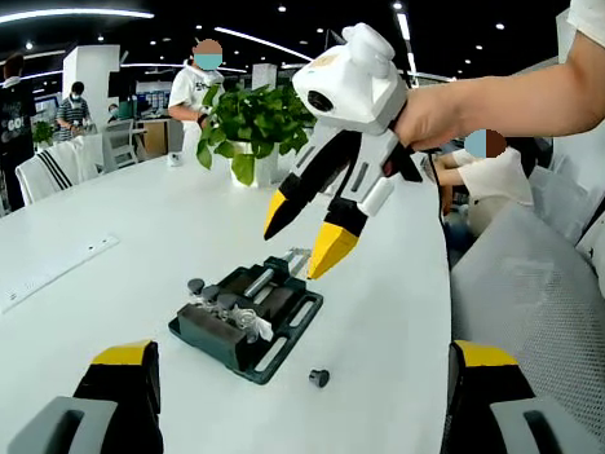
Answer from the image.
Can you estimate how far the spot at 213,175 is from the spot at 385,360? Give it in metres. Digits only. 0.685
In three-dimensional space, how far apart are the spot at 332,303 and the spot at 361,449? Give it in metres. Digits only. 0.174
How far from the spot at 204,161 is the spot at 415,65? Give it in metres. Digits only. 4.992
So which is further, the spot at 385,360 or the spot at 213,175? spot at 213,175
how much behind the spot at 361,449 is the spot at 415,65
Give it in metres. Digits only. 3.883
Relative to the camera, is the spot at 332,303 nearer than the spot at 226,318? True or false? False
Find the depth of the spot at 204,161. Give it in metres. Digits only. 0.624
